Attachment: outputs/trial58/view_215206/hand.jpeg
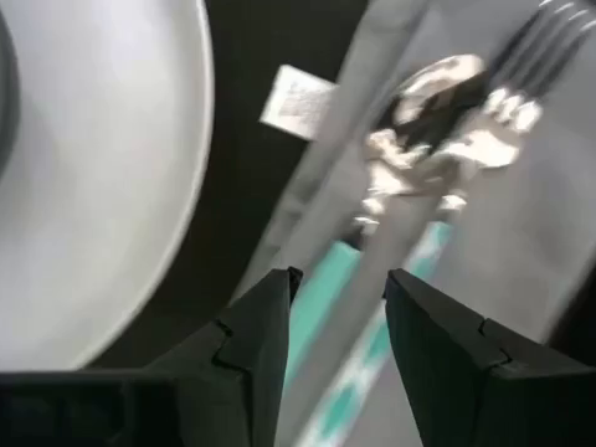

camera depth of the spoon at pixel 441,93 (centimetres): 16.8
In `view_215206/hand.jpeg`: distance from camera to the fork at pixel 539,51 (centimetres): 17.1
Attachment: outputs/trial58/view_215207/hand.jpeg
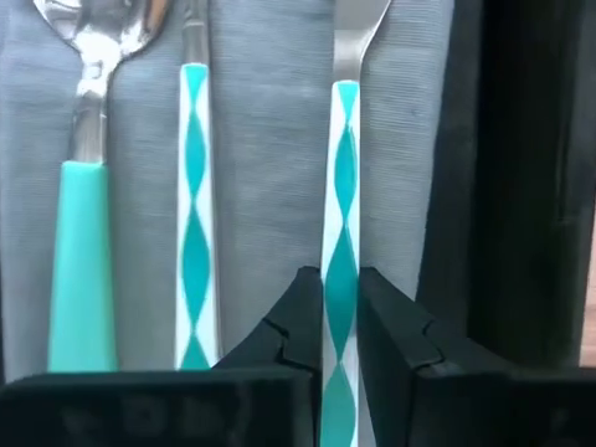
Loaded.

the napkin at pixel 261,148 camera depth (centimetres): 12.9
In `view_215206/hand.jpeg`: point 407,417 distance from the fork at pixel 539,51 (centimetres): 17.4
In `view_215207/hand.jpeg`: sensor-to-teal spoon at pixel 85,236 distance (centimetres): 12.3
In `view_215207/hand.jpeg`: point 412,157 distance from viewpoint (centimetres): 12.6
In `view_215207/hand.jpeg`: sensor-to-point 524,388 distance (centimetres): 3.4
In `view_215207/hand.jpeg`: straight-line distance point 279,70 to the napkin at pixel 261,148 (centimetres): 2.5
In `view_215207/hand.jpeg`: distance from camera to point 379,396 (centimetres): 7.5
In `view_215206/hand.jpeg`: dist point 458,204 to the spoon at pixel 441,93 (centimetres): 4.8
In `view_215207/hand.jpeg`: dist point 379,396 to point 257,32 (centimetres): 10.7
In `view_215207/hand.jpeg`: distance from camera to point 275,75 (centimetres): 12.7
